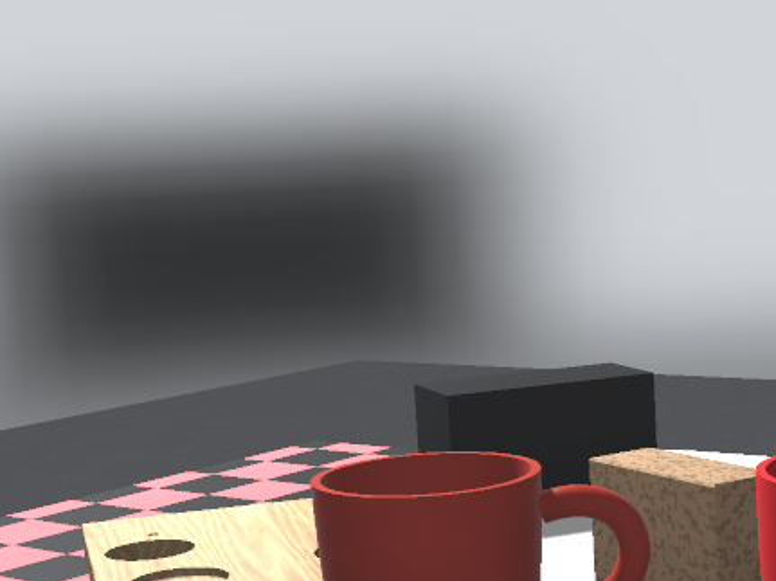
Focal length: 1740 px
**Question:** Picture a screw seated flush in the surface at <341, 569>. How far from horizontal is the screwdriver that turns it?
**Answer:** approx. 4 deg

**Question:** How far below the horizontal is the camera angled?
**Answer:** approx. 5 deg

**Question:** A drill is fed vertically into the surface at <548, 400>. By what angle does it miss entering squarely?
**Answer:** approx. 90 deg

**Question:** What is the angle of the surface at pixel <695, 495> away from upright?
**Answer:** approx. 0 deg

